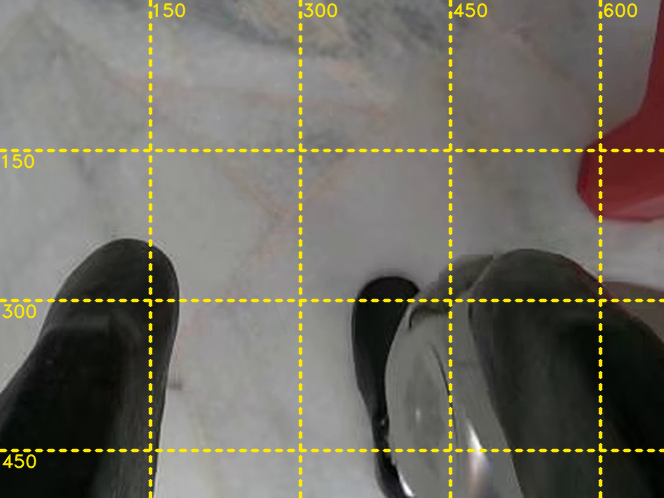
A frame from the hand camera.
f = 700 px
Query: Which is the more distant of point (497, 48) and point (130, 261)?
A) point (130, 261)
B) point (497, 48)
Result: B) point (497, 48)
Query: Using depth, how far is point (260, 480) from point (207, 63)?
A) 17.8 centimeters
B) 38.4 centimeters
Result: B) 38.4 centimeters
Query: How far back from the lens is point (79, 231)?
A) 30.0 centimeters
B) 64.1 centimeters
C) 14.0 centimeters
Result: B) 64.1 centimeters
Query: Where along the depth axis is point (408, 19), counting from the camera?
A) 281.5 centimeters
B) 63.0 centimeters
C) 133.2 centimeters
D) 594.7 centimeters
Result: B) 63.0 centimeters
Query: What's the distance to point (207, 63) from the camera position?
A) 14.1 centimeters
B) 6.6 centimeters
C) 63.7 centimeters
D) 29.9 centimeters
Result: C) 63.7 centimeters
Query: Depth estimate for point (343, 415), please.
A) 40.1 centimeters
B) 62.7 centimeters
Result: B) 62.7 centimeters
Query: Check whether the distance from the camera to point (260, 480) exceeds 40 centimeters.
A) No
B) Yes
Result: B) Yes
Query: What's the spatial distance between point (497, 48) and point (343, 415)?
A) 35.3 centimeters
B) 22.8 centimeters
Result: A) 35.3 centimeters
